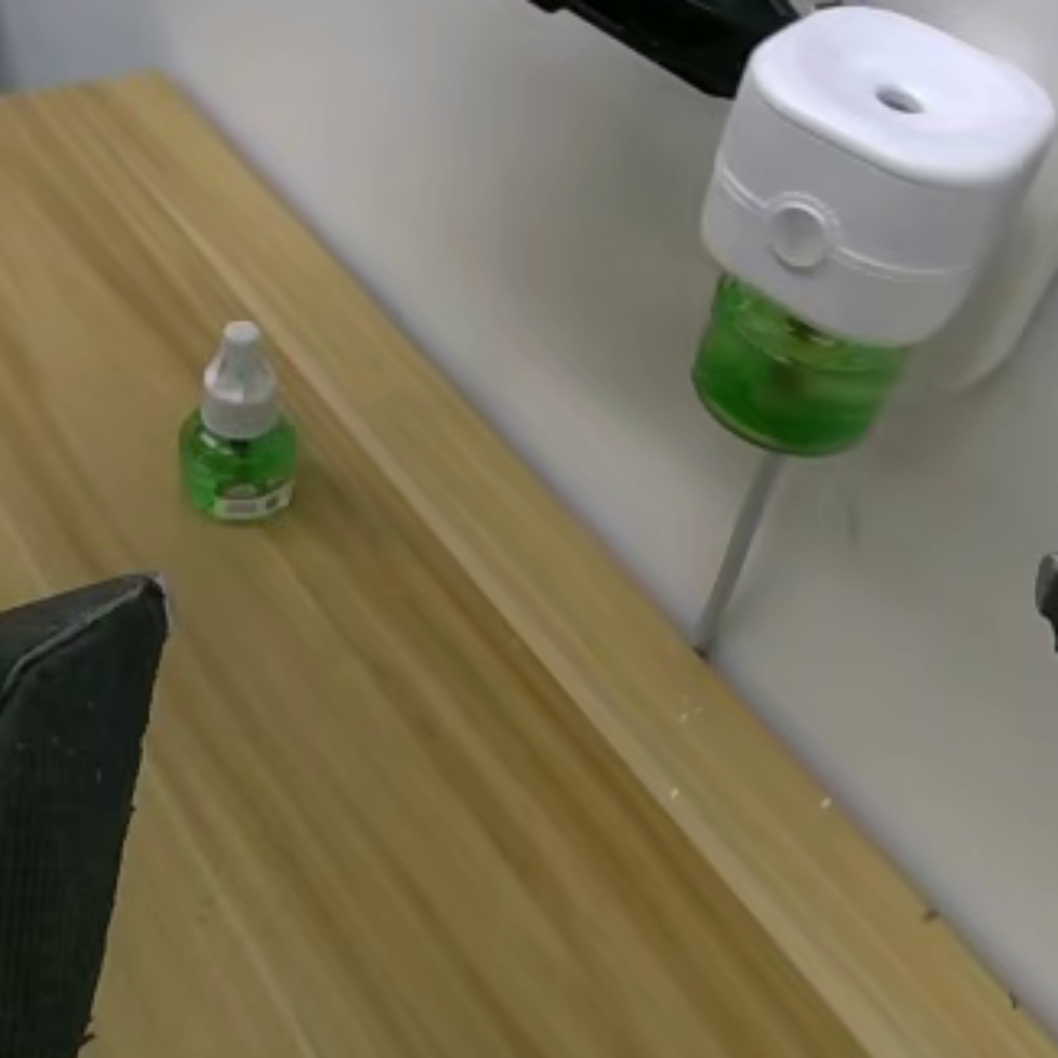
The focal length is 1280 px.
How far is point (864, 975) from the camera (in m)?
0.395
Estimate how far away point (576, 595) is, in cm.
48.4
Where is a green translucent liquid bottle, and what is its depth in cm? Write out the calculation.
Pixel: (787, 387)
Endpoints: (703, 345), (877, 415)
Size in pixels = sqrt((877 - 703)^2 + (415 - 345)^2) = 188 px
Actual size: about 4.2 cm
Distance = focal length * actual size / size in pixels = 1280 * 4.2 / 188 = 28.6 cm
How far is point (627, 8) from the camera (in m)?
0.289
